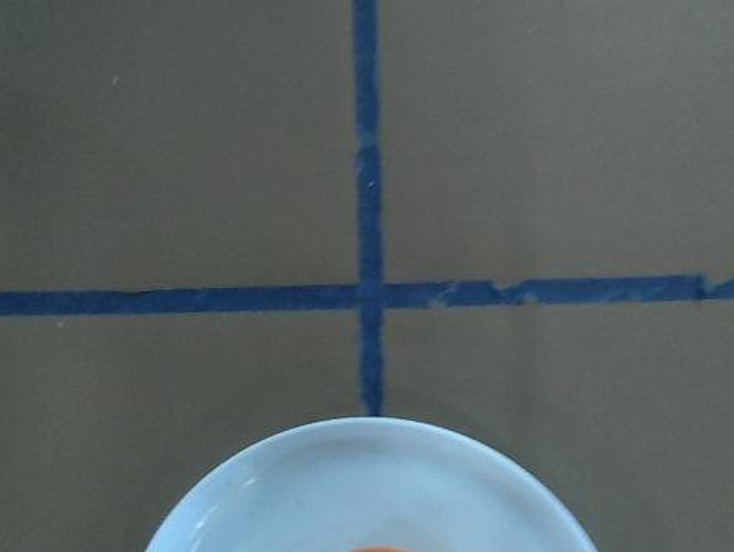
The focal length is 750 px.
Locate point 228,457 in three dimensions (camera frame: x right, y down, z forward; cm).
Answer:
(-5.5, 7.2, 29.5)

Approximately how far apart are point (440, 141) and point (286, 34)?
0.076 m

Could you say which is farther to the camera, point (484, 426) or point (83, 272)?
point (83, 272)

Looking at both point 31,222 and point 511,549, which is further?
point 31,222

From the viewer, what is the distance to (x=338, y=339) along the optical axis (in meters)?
0.294

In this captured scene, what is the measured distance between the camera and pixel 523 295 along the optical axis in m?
0.288

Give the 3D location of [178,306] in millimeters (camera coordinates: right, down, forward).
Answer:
(-75, 12, 302)

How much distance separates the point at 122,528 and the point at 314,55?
0.203 meters

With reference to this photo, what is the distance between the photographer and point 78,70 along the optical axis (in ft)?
1.029

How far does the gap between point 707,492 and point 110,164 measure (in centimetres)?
26.7

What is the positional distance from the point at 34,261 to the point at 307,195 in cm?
11.5

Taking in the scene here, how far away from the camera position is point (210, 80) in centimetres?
30.7

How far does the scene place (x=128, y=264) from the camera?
0.305 metres

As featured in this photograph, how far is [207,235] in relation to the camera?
303 mm

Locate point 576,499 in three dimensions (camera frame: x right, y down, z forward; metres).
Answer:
(0.080, 0.085, 0.279)

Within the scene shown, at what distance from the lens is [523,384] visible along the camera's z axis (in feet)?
0.935

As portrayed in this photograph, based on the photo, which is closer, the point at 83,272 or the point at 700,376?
the point at 700,376

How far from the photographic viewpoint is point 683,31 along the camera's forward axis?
0.288 metres

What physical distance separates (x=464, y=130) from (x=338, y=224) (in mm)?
62

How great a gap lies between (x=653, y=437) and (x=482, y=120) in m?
0.139

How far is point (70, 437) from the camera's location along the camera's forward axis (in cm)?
30.3
